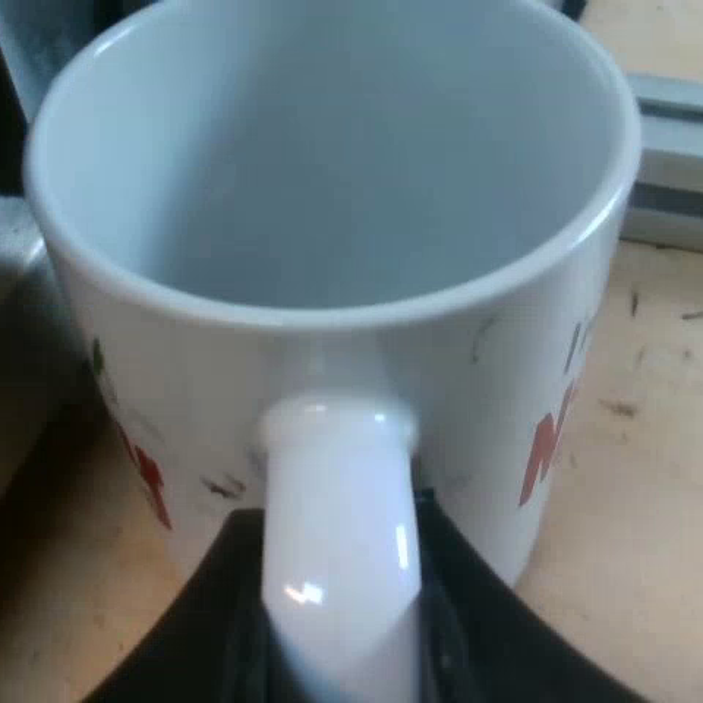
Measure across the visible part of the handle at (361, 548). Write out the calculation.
True size ~ 1.6 cm
Edge pixels: (263, 554), (419, 545)
Size in the image = sqrt((419 - 263)**2 + (554 - 545)**2) = 156 px
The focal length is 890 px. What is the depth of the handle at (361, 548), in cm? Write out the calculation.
Distance from the camera = focal length * true size / size in the image = 890 * 1.6 / 156 = 9.1 cm
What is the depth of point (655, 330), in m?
0.223
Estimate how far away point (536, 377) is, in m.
0.122
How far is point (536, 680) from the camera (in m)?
0.069
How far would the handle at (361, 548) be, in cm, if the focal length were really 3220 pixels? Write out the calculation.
Distance from the camera = focal length * true size / size in the image = 3220 * 1.6 / 156 = 33.0 cm
